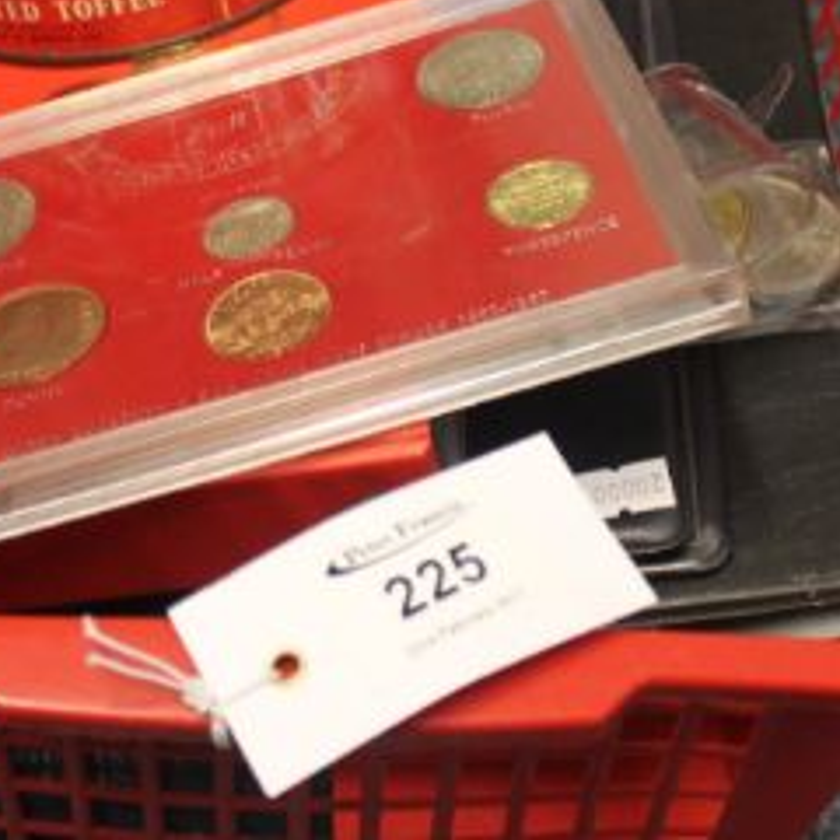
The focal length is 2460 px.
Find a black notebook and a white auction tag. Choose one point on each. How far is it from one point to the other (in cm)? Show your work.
Black notebook: at (736, 393), depth ~ 55.2 cm
White auction tag: at (404, 607), depth ~ 43.4 cm
Gap across the image ~ 8.3 cm
Depth gap = 55.2 - 43.4 = 11.8 cm
Distance = sqrt(gap across the image**2 + depth gap**2) = sqrt(8.3**2 + 11.8**2) = 14.4 cm
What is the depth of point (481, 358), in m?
0.475
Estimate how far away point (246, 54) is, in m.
0.550
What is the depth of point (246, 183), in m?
0.525
